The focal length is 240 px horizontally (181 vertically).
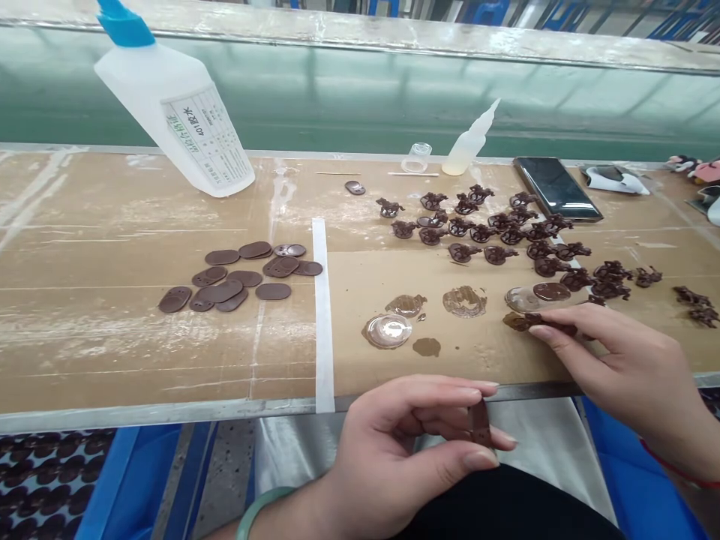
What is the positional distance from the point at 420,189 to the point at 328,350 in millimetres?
306

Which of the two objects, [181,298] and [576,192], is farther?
[576,192]

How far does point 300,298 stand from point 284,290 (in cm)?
2.1

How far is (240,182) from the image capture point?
11.60 inches

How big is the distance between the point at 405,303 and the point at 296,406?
0.150 m

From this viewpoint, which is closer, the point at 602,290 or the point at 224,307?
the point at 224,307

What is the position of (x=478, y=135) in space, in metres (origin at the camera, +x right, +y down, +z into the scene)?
(0.153, -0.230, 0.306)

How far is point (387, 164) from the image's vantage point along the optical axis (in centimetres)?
36.7

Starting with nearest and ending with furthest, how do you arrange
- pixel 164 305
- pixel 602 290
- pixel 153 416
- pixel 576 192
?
pixel 153 416 → pixel 164 305 → pixel 602 290 → pixel 576 192

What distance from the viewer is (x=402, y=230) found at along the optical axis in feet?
0.919

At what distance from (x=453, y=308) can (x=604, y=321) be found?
109 mm

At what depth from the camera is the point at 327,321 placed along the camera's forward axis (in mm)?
227

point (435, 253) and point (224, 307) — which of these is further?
point (435, 253)

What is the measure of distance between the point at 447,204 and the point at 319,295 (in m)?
0.246

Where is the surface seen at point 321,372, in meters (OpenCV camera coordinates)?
(-0.034, 0.117, 0.206)

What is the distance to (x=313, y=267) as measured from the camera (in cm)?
26.0

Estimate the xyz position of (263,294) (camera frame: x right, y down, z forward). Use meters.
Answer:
(-0.098, 0.033, 0.239)

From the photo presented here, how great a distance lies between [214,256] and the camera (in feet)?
0.835

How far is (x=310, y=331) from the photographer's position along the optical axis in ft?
0.735

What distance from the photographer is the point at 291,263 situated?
25.6 centimetres

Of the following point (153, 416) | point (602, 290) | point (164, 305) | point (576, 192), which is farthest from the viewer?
point (576, 192)

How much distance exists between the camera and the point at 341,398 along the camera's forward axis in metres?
0.198

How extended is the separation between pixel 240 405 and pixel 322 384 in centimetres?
6.7
